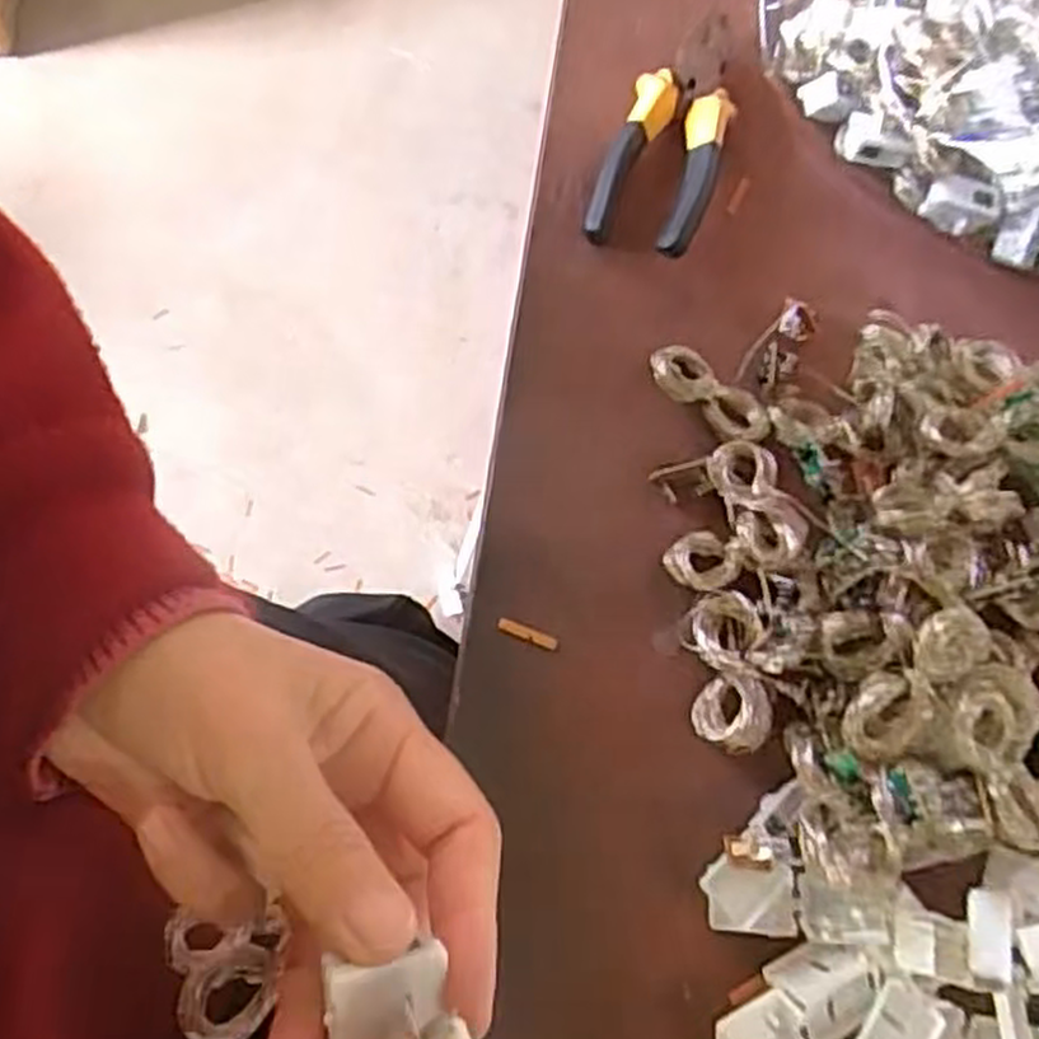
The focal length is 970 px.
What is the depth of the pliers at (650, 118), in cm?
43.8
